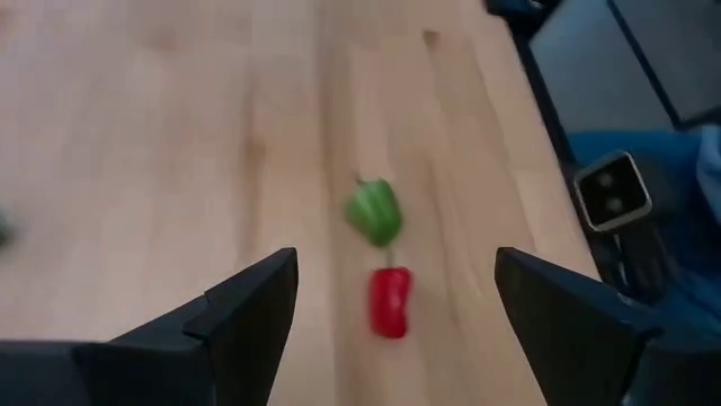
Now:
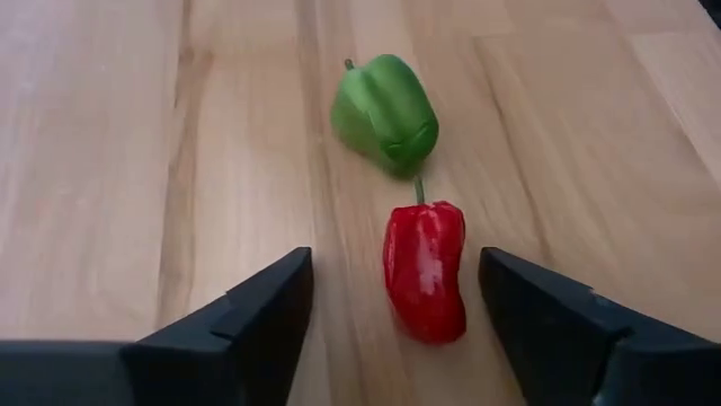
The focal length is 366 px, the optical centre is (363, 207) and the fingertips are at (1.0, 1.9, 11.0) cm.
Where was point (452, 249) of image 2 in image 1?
[404, 292]
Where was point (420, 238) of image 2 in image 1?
[388, 284]
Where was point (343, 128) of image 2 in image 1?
[350, 216]
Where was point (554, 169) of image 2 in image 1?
[461, 251]
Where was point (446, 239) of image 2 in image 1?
[402, 287]
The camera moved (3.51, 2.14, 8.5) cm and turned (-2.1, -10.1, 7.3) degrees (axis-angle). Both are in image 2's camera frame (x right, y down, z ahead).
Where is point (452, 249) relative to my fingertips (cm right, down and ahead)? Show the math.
Same point in image 1: (404, 292)
Lens distortion: small
Corrected for the turn = (404, 292) rotated by (2.1, 10.1, -7.3) degrees = (481, 271)
Disparity in x = 481 - 452 = 29 px
Pixels from centre = 481 - 363 = 118 px
Depth = (focal length · move right - pixels from centre · move ahead) / disparity = (366 · 3.51 - 118 · 8.5) / 29 = (1284.66 - 1003) / 29 = 281.66 / 29 = 9.7 cm
Right of the camera = (x - centre x) · depth / focal length = (452 - 363) · 9.7 / 366 = 2.4 cm
Down from the camera = (y - centre y) · depth / focal length = (249 - 207) · 9.7 / 366 = 1.1 cm
Offset = (right, down, depth) - fingertips = (2.4, 1.1, 9.7) - (1.0, 1.9, 11.0) = (1.4, -0.8, -1.3) cm
Between the fingers? maybe
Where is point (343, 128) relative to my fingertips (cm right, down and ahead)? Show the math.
Same point in image 1: (350, 216)
Lens distortion: small
Corrected for the turn = (350, 216) rotated by (2.1, 10.1, -7.3) degrees = (415, 200)
Disparity in x = 415 - 343 = 72 px
Pixels from centre = 415 - 363 = 52 px
Depth = (focal length · move right - pixels from centre · move ahead) / disparity = (366 · 3.51 - 52 · 8.5) / 72 = (1284.66 - 442) / 72 = 842.66 / 72 = 11.7 cm
Right of the camera = (x - centre x) · depth / focal length = (343 - 363) · 11.7 / 366 = -0.6 cm
Down from the camera = (y - centre y) · depth / focal length = (128 - 207) · 11.7 / 366 = -2.5 cm
Offset = (right, down, depth) - fingertips = (-0.6, -2.5, 11.7) - (1.0, 1.9, 11.0) = (-1.6, -4.4, 0.7) cm
Between the fingers? no
